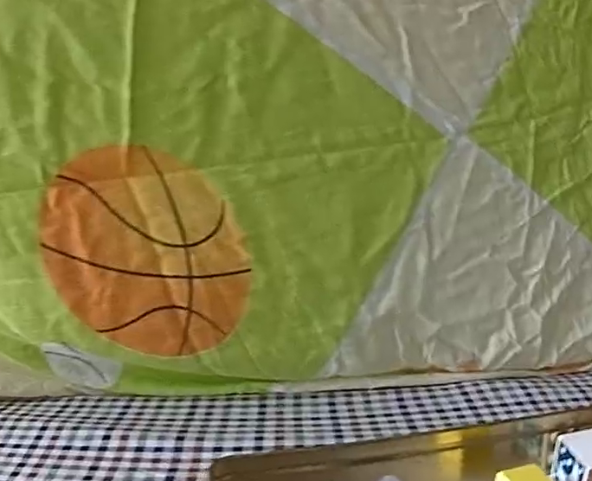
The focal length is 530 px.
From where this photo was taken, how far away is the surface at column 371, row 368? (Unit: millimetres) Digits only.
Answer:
420
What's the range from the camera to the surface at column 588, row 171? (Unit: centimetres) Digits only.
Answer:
42.4
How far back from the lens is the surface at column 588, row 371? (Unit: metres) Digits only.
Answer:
0.447
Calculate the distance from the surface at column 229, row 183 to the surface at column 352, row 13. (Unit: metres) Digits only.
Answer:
0.161
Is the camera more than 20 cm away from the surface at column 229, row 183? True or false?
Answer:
true
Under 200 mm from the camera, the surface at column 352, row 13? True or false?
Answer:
false
